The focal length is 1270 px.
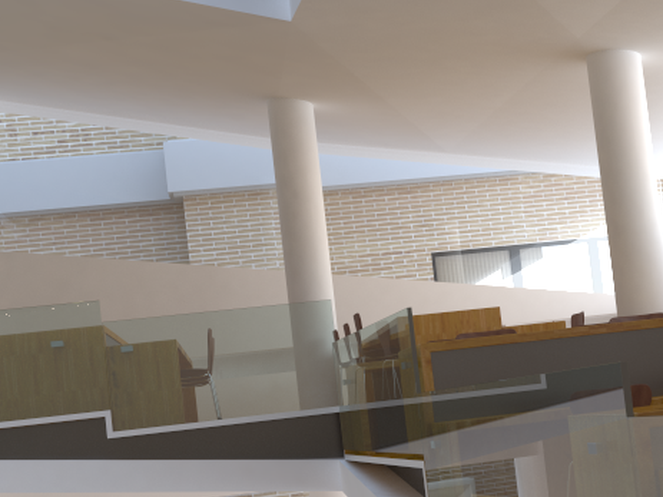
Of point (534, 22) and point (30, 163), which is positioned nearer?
point (534, 22)

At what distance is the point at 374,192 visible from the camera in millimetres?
14088

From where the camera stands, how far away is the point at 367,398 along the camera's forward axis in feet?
26.0

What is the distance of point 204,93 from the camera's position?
483 inches

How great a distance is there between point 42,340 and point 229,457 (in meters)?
1.55

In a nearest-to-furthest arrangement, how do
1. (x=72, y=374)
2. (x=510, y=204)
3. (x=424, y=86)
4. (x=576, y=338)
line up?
(x=576, y=338), (x=72, y=374), (x=424, y=86), (x=510, y=204)

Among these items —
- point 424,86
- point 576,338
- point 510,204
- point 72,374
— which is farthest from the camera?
point 510,204

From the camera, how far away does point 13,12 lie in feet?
34.1

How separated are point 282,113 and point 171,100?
4.58 ft

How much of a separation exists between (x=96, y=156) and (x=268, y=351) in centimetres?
554

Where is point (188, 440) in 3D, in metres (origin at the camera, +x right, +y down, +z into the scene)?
(-1.03, 1.38, 9.21)

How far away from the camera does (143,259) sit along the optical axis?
45.3 feet

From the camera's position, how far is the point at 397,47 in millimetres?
10007

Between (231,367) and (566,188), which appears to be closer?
(231,367)

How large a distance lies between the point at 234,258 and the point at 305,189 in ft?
7.37

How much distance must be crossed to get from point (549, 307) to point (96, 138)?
520cm

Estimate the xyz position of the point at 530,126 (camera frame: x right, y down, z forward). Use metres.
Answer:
(1.97, -1.20, 12.53)

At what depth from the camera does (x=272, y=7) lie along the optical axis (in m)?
9.43

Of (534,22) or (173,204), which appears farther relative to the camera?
(173,204)

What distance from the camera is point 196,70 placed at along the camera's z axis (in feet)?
37.3

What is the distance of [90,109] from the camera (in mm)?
13807

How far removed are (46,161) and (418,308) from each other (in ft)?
13.9

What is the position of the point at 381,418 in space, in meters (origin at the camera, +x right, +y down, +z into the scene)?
(0.30, 1.02, 7.53)
